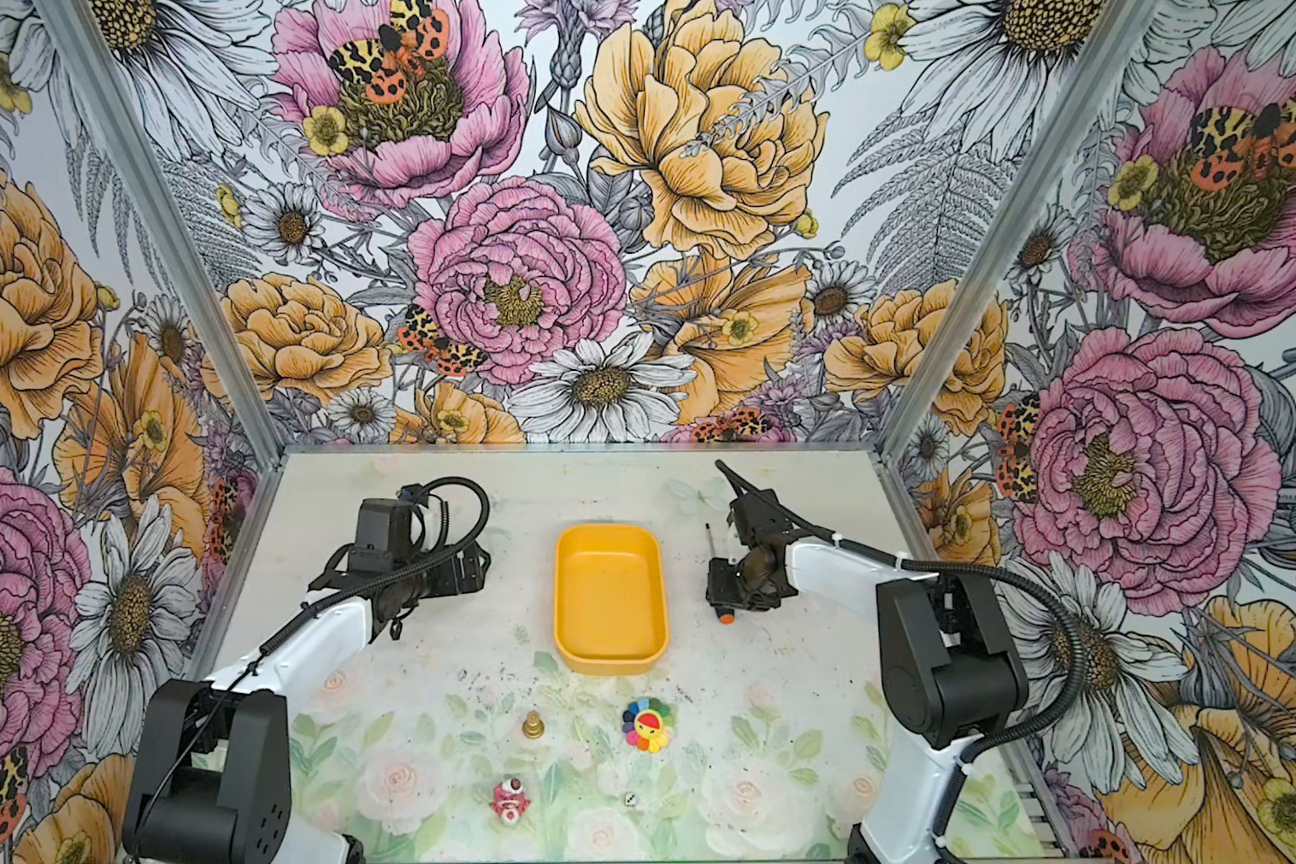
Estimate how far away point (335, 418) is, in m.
1.232
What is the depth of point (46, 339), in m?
0.719
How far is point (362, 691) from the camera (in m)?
0.921
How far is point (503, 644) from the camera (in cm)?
98.1
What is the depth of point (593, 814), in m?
0.826
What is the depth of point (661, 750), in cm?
87.4
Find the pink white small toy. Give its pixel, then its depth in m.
(509, 802), 0.788 m
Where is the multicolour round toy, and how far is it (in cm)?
(648, 725), 88.3 cm
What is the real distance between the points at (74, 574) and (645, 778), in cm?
74.3
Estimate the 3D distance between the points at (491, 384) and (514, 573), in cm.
34.7
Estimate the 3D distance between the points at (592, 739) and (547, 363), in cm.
62.5
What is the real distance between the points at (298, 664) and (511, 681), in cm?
46.1
